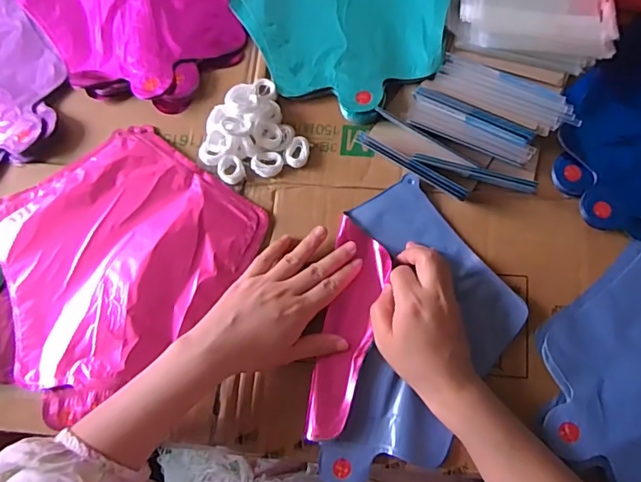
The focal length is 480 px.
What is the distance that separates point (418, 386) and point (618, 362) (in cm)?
17.7

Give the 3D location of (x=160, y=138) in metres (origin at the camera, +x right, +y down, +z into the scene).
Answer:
(-0.158, -0.101, 0.503)

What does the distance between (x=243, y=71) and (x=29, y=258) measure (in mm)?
278

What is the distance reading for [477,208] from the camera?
44.7 cm

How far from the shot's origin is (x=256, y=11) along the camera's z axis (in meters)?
0.532

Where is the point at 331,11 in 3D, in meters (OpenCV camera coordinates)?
(0.013, -0.240, 0.522)

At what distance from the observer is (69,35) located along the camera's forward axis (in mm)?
551

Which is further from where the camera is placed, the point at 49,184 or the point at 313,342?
the point at 49,184

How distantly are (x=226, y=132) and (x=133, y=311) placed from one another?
185 mm

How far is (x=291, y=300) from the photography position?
408 mm

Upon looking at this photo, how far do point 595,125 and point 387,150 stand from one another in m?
0.203

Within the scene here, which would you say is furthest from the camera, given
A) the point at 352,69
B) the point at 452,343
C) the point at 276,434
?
the point at 352,69

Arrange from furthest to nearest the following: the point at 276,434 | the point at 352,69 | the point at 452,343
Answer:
the point at 352,69, the point at 276,434, the point at 452,343

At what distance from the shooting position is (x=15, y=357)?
0.452 meters

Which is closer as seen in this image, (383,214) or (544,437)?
(544,437)

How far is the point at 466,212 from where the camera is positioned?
0.447 metres

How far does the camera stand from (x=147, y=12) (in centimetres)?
54.2

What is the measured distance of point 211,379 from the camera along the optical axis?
0.381 metres

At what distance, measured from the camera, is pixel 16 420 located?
45.3 centimetres

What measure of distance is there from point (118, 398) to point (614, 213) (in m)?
0.445

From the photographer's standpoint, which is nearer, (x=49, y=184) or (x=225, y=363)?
(x=225, y=363)

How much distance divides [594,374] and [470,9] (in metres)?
0.364

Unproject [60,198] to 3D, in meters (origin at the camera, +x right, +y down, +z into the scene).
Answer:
(-0.249, -0.040, 0.492)
